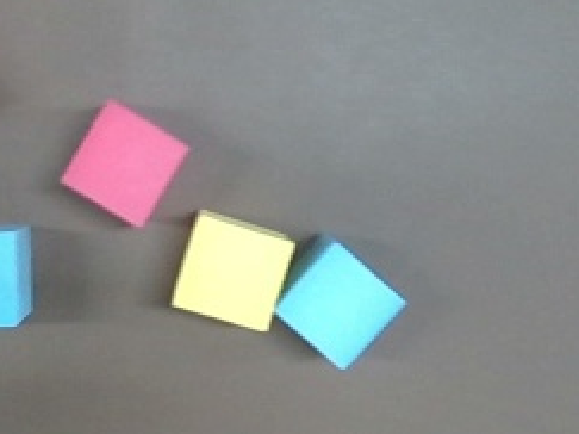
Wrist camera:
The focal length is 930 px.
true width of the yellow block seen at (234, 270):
6.5 centimeters
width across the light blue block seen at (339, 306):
6.8 centimeters
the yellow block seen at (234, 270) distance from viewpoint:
58.6 centimeters
